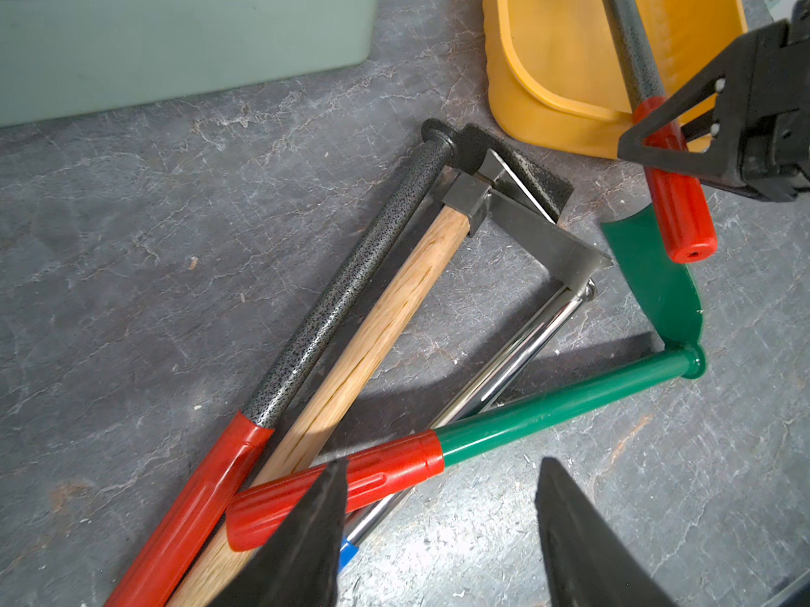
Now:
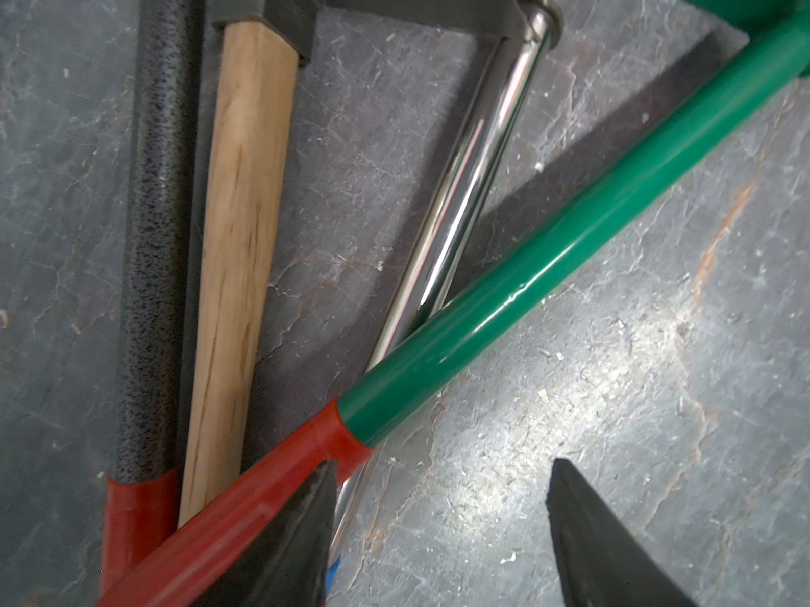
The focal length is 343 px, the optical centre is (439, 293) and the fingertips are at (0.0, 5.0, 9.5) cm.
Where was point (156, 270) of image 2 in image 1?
[347, 301]
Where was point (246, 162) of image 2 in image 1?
[429, 275]
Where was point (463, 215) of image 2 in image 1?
[521, 360]
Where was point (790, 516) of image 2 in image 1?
out of view
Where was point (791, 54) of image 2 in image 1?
[679, 366]
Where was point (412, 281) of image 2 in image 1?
[483, 383]
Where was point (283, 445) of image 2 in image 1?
[399, 443]
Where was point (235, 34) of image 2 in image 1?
[451, 213]
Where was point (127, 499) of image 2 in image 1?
[249, 434]
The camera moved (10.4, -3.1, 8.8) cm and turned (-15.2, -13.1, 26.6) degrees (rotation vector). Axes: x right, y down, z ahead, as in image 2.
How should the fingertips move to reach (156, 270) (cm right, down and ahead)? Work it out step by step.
Match in image 1: (347, 301)
Lens distortion: small
With the camera's turn undone = (347, 301) rotated by (15.2, 13.1, -26.6) degrees = (417, 235)
Disparity in x = 417 - 156 = 261 px
Pixels from centre = 417 - 439 = -22 px
Depth = (focal length * move right - pixels from centre * move ahead) / disparity = (343 * 10.4 - (-22) * 8.8) / 261 = (3567.2 - (-193.6)) / 261 = 3760.8 / 261 = 14.4 cm
Right of the camera = (x - centre x) * depth / focal length = (156 - 439) * 14.4 / 343 = -11.9 cm
Down from the camera = (y - centre y) * depth / focal length = (270 - 293) * 14.4 / 343 = -1.0 cm
Offset = (right, down, depth) - fingertips = (-11.9, -1.0, 14.4) - (0.0, 5.0, 9.5) = (-11.9, -6.0, 4.9) cm
Would the fingertips close on that exact spot? no
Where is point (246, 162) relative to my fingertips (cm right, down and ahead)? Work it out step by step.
Match in image 1: (429, 275)
Lens distortion: small
With the camera's turn undone = (429, 275) rotated by (15.2, 13.1, -26.6) degrees = (478, 170)
Disparity in x = 478 - 246 = 232 px
Pixels from centre = 478 - 439 = 39 px
Depth = (focal length * move right - pixels from centre * move ahead) / disparity = (343 * 10.4 - 39 * 8.8) / 232 = (3567.2 - 343.2) / 232 = 3224 / 232 = 13.9 cm
Right of the camera: about -7.9 cm
Down from the camera: about -5.0 cm
Offset = (right, down, depth) - fingertips = (-7.9, -5.0, 13.9) - (0.0, 5.0, 9.5) = (-7.9, -10.0, 4.4) cm
Would the fingertips close on that exact spot? no
